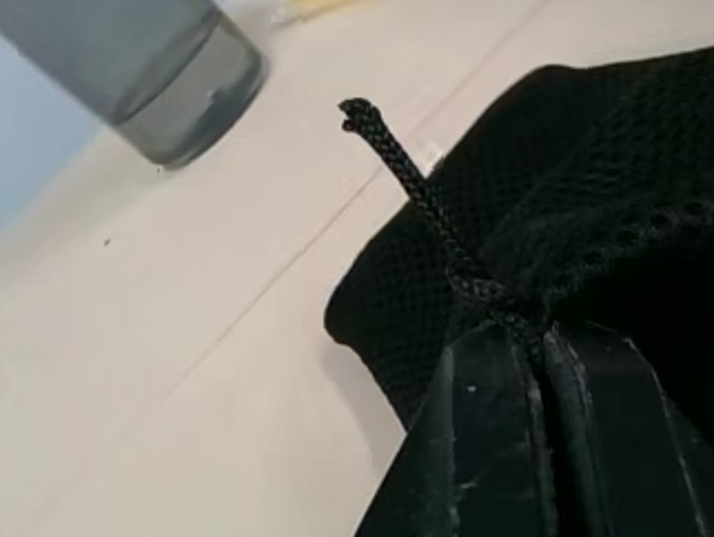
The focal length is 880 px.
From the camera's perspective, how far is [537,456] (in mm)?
65

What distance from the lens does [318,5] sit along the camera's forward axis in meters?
0.509

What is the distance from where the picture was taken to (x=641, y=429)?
67 mm

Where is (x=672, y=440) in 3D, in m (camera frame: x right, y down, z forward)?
(0.025, 0.013, 0.067)

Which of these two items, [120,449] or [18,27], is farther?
[18,27]

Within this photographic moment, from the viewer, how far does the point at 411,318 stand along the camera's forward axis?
0.188 m

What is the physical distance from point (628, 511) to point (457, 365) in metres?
0.021

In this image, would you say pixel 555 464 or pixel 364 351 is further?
pixel 364 351

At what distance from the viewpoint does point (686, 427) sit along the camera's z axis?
0.068m

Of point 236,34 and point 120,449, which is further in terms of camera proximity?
point 236,34

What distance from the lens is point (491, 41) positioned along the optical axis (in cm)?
31.4

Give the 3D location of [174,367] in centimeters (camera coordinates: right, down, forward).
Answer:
(-6.5, 3.6, 32.4)

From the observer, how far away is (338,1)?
494mm

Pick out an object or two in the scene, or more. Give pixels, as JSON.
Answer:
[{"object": "thin cord", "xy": [398, 165]}]

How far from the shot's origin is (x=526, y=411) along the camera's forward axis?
7.0 cm

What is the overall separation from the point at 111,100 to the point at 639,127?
41.9cm

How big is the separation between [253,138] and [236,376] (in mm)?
196

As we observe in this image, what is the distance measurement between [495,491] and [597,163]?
0.229ft
